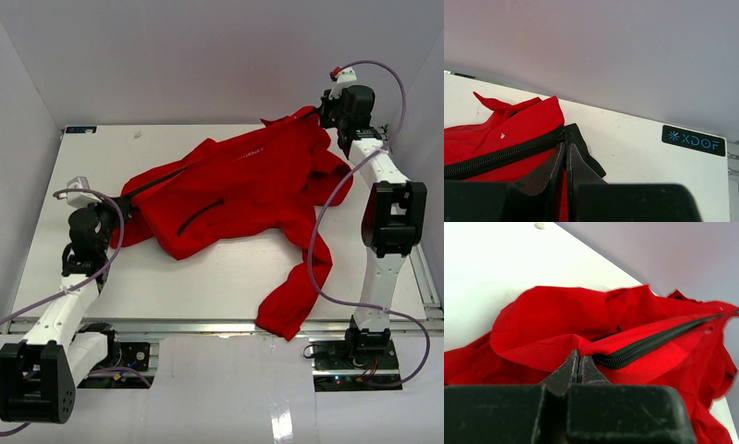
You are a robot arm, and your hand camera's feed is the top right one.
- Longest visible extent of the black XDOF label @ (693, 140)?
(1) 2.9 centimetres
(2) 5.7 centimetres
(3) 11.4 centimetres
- 3
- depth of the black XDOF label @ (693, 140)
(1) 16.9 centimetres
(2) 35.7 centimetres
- 2
